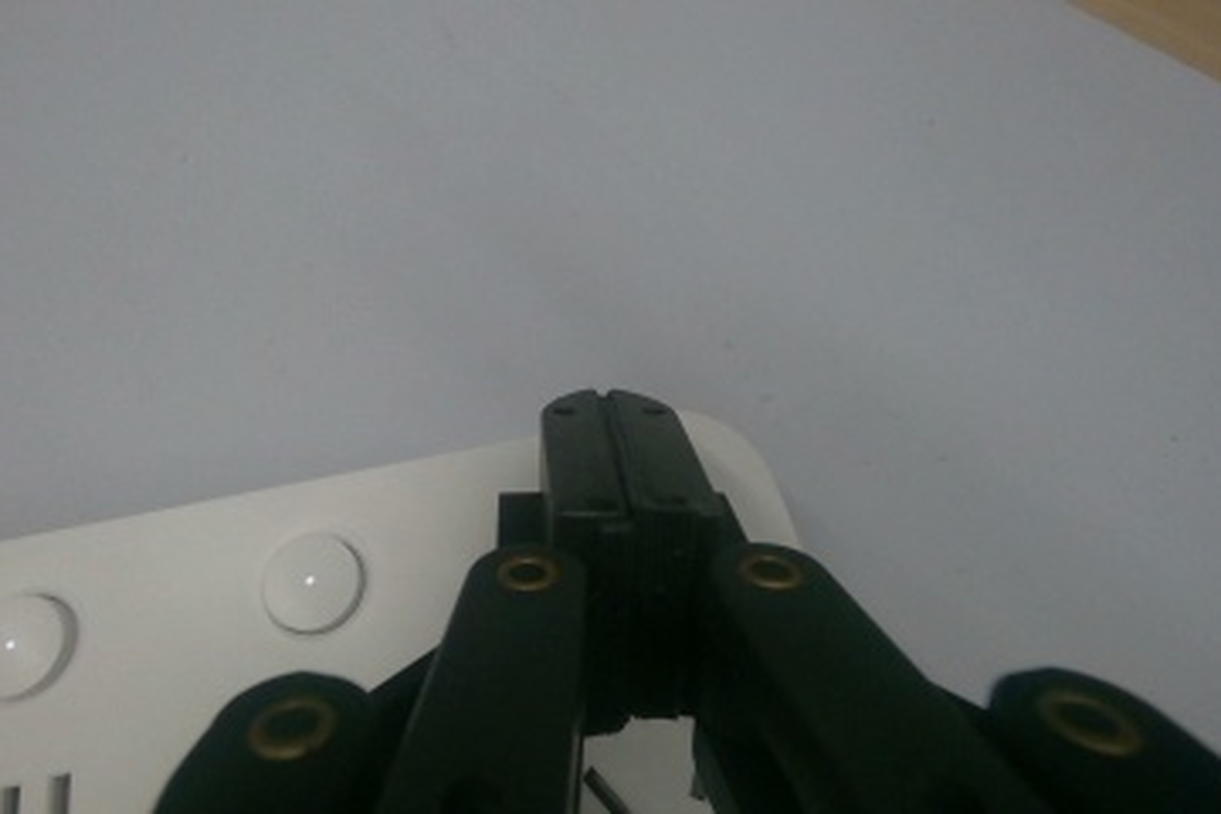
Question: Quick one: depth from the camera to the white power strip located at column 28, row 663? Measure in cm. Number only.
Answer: 10.1

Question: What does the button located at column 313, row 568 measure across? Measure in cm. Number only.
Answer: 1.4

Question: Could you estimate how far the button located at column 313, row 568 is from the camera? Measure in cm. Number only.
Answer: 10.7

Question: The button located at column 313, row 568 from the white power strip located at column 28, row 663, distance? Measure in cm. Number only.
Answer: 4.0

